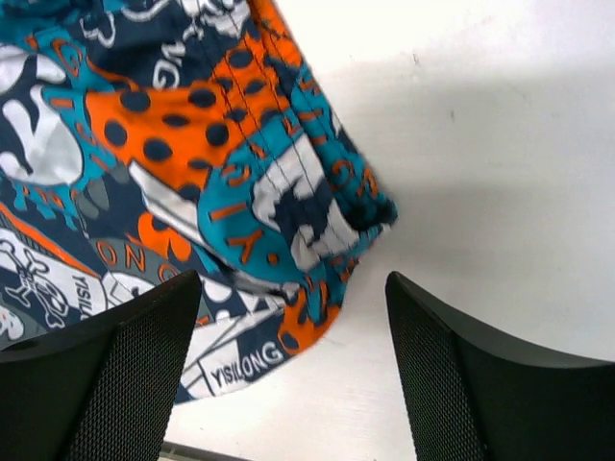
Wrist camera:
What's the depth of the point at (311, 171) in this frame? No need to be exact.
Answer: 164 mm
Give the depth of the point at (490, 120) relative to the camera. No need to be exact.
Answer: 165 mm
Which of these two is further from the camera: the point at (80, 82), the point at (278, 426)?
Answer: the point at (278, 426)
